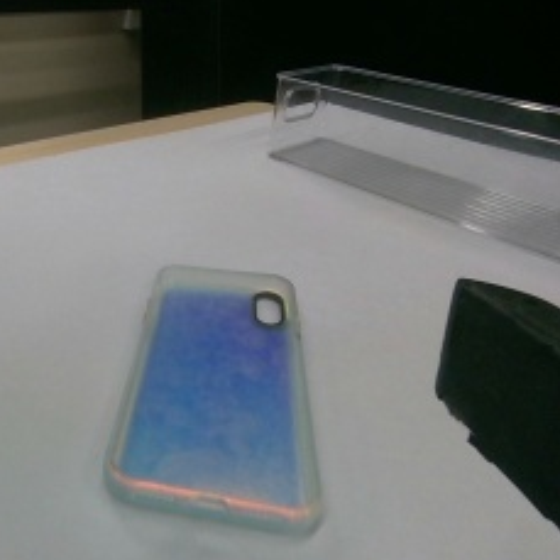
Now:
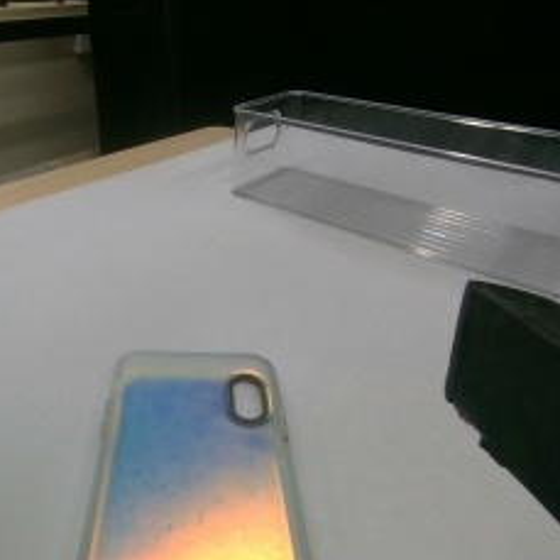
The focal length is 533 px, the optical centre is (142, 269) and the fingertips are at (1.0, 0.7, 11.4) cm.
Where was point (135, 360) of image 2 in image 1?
[172, 273]
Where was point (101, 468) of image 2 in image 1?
[141, 346]
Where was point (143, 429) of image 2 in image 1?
[177, 323]
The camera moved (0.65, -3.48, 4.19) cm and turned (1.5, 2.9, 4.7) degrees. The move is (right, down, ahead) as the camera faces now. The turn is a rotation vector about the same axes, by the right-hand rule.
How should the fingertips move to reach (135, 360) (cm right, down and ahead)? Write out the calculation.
Same point in image 1: (172, 273)
Lens distortion: small
Corrected for the turn = (172, 273) rotated by (-1.5, -2.9, -4.7) degrees = (146, 286)
Parallax in y = 286 - 360 = -74 px
Pixels from centre = 286 - 269 = 17 px
Depth = (focal length · move down - pixels from centre · move ahead) / parallax = (533 · (-3.48) - 17 · 4.19) / (-74) = (-1854.84 - 71.23) / (-74) = -1926.07 / (-74) = 26.0 cm
Right of the camera = (x - centre x) · depth / focal length = (135 - 142) · 26.0 / 533 = -0.3 cm
Down from the camera = (y - centre y) · depth / focal length = (360 - 269) · 26.0 / 533 = 4.4 cm
Offset = (right, down, depth) - fingertips = (-0.3, 4.4, 26.0) - (1.0, 0.7, 11.4) = (-1.3, 3.7, 14.6) cm
Between the fingers? no
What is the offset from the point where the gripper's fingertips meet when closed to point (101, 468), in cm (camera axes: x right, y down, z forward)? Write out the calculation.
Same point in image 1: (141, 346)
Lens distortion: small
Corrected for the turn = (141, 346) rotated by (-1.5, -2.9, -4.7) degrees = (121, 361)
Parallax in y = 361 - 468 = -107 px
Pixels from centre = 361 - 269 = 92 px
Depth = (focal length · move down - pixels from centre · move ahead) / parallax = (533 · (-3.48) - 92 · 4.19) / (-107) = (-1854.84 - 385.48) / (-107) = -2240.32 / (-107) = 20.9 cm
Right of the camera = (x - centre x) · depth / focal length = (101 - 142) · 20.9 / 533 = -1.6 cm
Down from the camera = (y - centre y) · depth / focal length = (468 - 269) · 20.9 / 533 = 7.8 cm
Offset = (right, down, depth) - fingertips = (-1.6, 7.8, 20.9) - (1.0, 0.7, 11.4) = (-2.6, 7.1, 9.5) cm
Between the fingers? no
